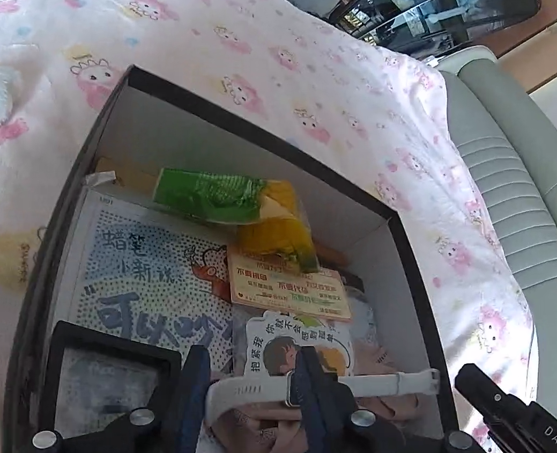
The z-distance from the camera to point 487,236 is 77.9 centimeters.
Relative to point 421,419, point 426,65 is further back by 91.7 centimeters.
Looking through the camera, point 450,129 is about 103.2 centimeters away.
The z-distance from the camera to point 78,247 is 16.9 centimeters.
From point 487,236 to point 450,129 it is 44.8 centimeters.
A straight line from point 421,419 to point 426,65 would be 133.2 centimeters long.
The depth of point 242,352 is 19.5 centimeters.
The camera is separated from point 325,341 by 23.3 centimeters.
